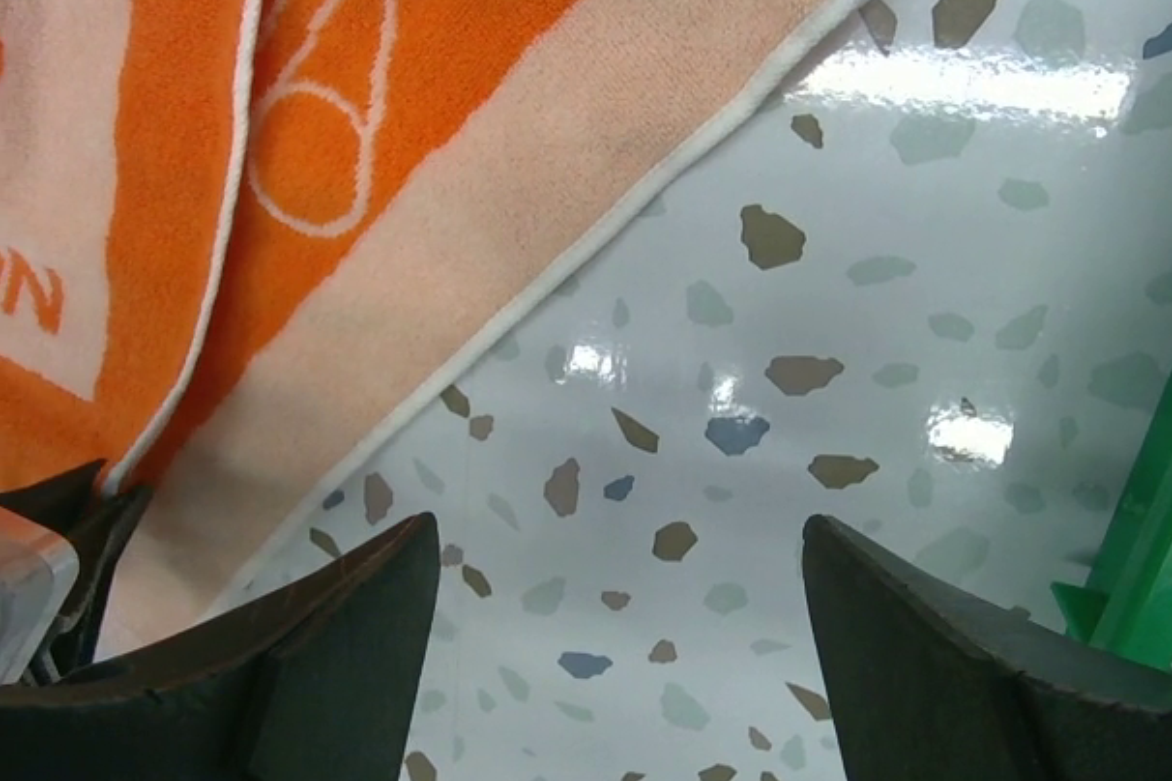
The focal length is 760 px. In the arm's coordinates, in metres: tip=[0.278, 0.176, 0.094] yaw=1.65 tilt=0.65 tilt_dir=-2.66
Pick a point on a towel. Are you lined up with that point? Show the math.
Towel: pixel (463, 126)
Spot straight below the gripper: (705, 426)
Gap right in the image ≈ -0.070 m
Gap up in the image ≈ 0.086 m
Image right, in the arm's axes = (cos(yaw), sin(yaw)) = (cos(1.65), sin(1.65)) = (-0.079, 0.997)
Image up, in the arm's axes = (-sin(yaw), cos(yaw)) = (-0.997, -0.079)
Move = gap right × image right + gap up × image up = -0.070 × (-0.079, 0.997) + 0.086 × (-0.997, -0.079) = (-0.080, -0.077) m
New position = tip + move = (0.278, 0.176) + (-0.080, -0.077) = (0.198, 0.099) m
Length of the move = √((-0.080)² + (-0.077)²) = 0.111 m
Lined up (within 0.02 m)? 0.111 ≥ 0.02, so no
